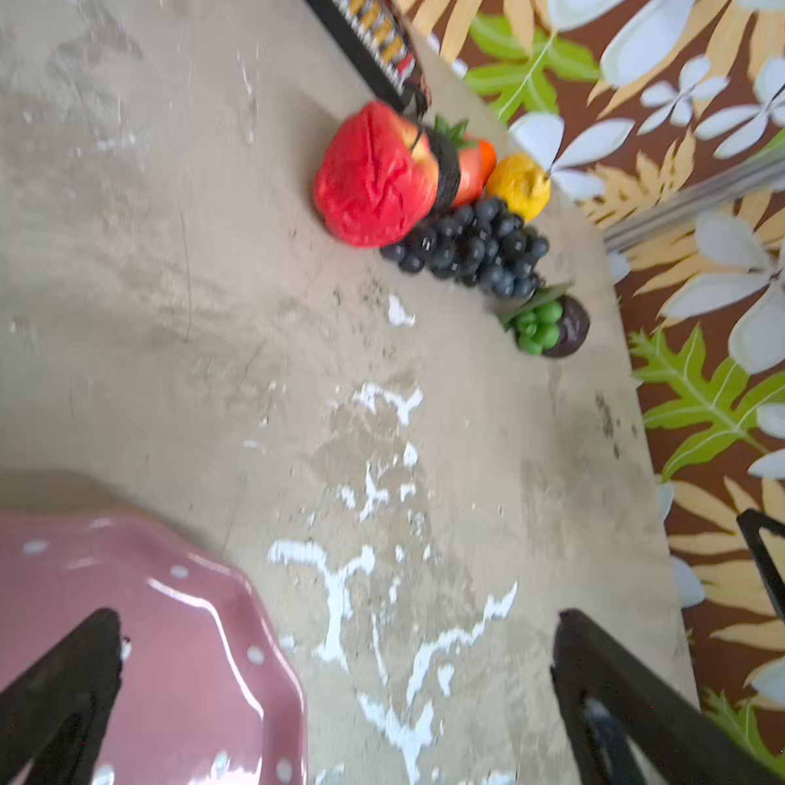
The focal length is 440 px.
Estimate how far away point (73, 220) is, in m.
0.187
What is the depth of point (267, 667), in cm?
19.8
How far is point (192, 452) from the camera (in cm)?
19.9
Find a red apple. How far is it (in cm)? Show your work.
Position in the image: (377, 175)
Opposite edges: (328, 148), (427, 214)
Size in the image = √((427 − 328)² + (214 − 148)²) = 119 px
Real size ≈ 6.9 cm
Distance from the camera = focal length × real size ÷ size in the image = 440 × 6.9 ÷ 119 = 25.5 cm
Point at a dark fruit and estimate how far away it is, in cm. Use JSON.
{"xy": [517, 241], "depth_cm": 36.1}
